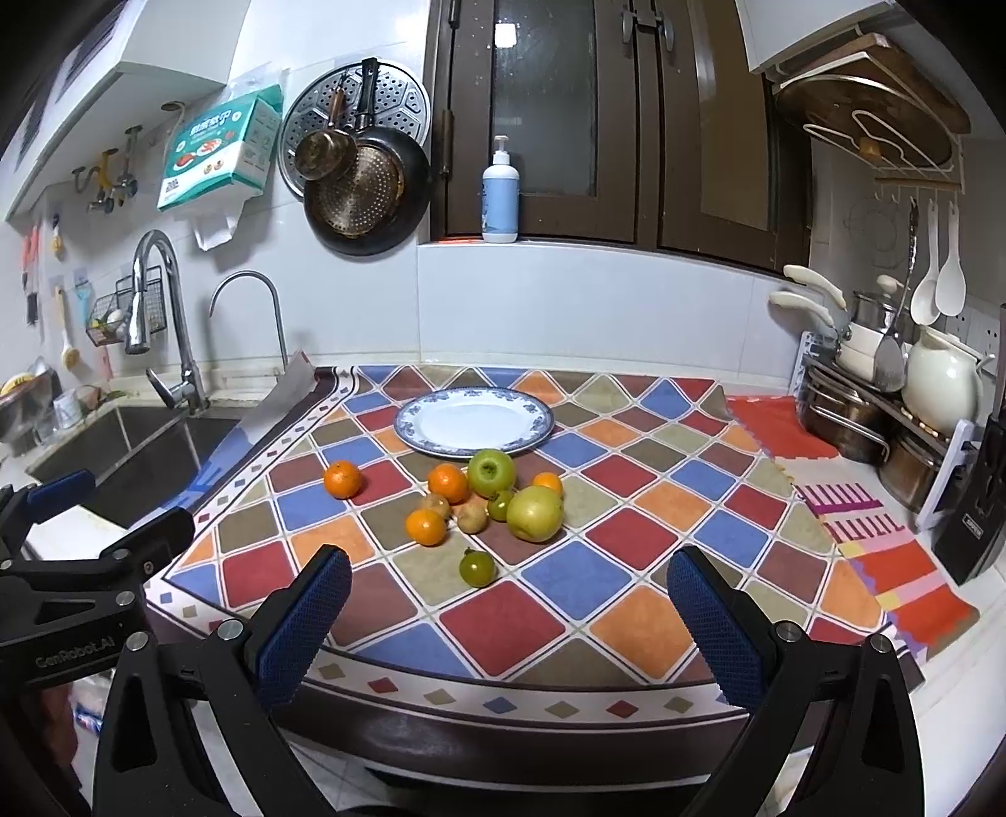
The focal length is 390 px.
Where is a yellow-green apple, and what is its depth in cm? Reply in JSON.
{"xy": [535, 513], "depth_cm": 32.2}
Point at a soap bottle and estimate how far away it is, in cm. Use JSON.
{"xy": [501, 195], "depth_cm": 53.5}
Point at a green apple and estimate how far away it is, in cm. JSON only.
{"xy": [491, 472], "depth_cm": 38.0}
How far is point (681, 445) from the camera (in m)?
0.506
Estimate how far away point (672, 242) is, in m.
0.603
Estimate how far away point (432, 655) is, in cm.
23.1
